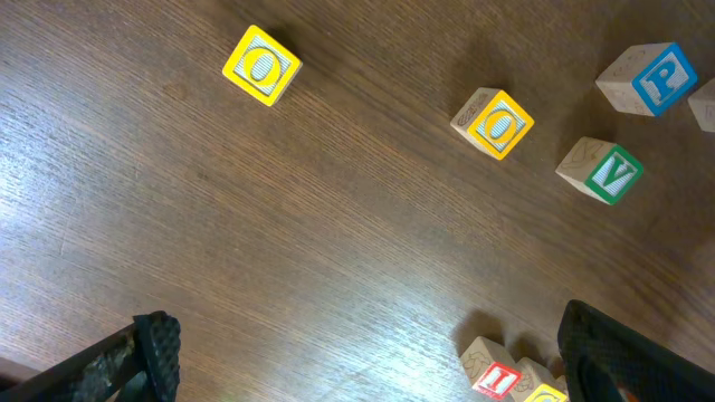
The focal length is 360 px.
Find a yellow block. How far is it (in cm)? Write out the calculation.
Location: (503, 124)
Edges: (482, 145), (518, 105)
Span in pixels = sqrt((518 - 482)**2 + (145 - 105)**2) = 54 px
Real span ~ 3.0 cm
Depth = focal length * real span / span in pixels = 360 * 3.0 / 54 = 20.0 cm
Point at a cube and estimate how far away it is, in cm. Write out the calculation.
Location: (649, 77)
Edges: (625, 52), (671, 104)
Span in pixels = sqrt((671 - 625)**2 + (104 - 52)**2) = 69 px
Real span ~ 4.3 cm
Depth = focal length * real span / span in pixels = 360 * 4.3 / 69 = 22.4 cm
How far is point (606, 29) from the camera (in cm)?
22.9
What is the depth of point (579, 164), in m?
0.241
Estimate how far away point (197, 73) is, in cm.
21.7
